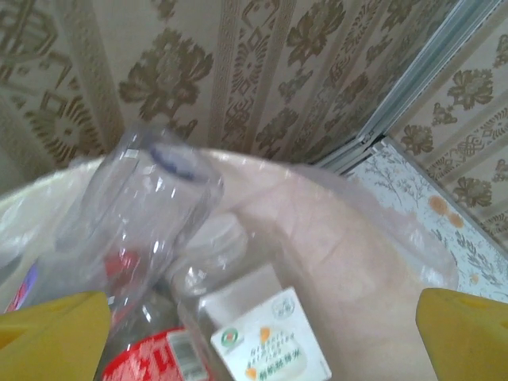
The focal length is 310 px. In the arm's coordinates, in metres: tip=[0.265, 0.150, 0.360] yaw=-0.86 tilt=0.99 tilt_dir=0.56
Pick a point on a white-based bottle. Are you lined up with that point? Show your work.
White-based bottle: pixel (249, 309)
Where the gripper would land if lowered vertically: (219, 337)
Offset right in the image ≈ 0.019 m
Offset up in the image ≈ 0.018 m
Image right, in the arm's axes = (cos(yaw), sin(yaw)) = (cos(-0.86), sin(-0.86)) = (0.652, -0.758)
Image up, in the arm's axes = (-sin(yaw), cos(yaw)) = (0.758, 0.652)
Move = offset right × image right + offset up × image up = 0.019 × (0.652, -0.758) + 0.018 × (0.758, 0.652) = (0.026, -0.003) m
Goal = tip + move = (0.265, 0.150) + (0.026, -0.003) = (0.291, 0.147) m
Distance to move = √(0.026² + (-0.003)²) = 0.026 m
Lined up (within 0.02 m)? 0.026 ≥ 0.02, so no
